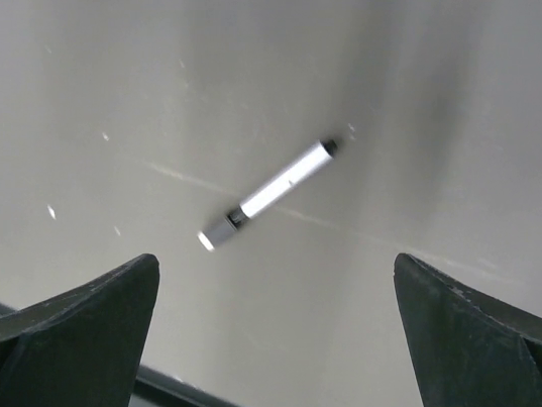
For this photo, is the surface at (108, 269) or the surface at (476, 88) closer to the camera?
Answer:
The surface at (476, 88)
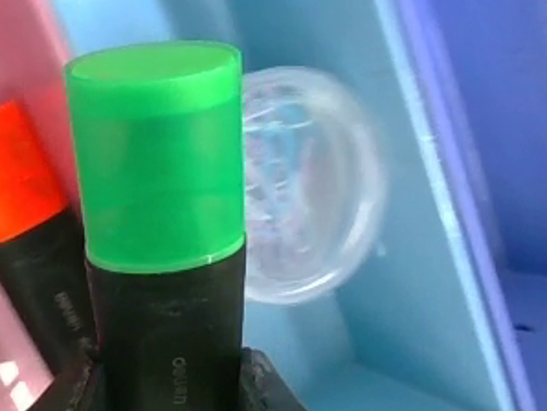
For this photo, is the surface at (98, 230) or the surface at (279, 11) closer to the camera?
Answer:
The surface at (98, 230)
